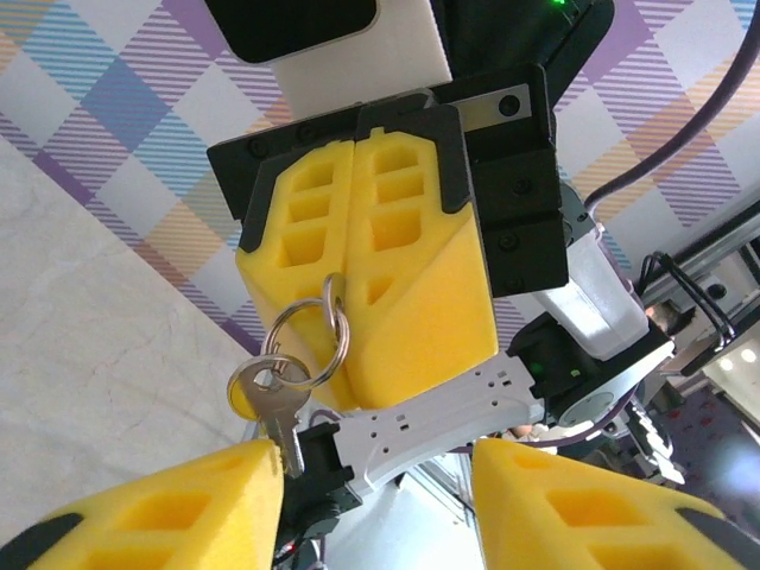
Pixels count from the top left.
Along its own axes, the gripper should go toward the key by 2 cm left and 2 cm up.
